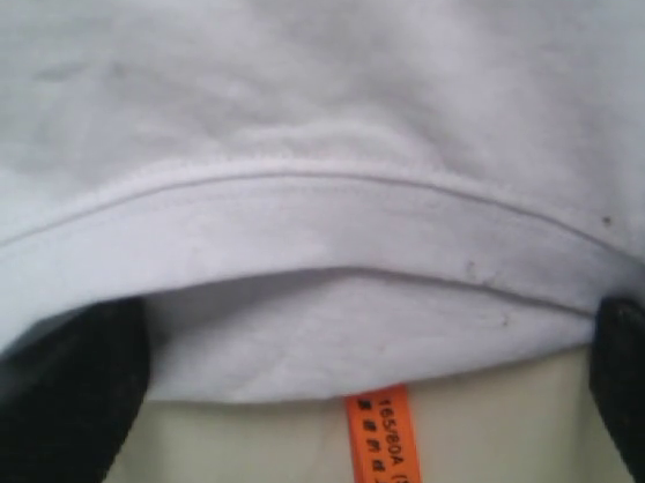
[request] What do the fingertips have to move, sideways, up/down and forward/back, to reach the orange tag (inches)? Format: JSON Positive means right and down and forward.
[reply] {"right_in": 0.1, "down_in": 0.7, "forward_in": -0.3}
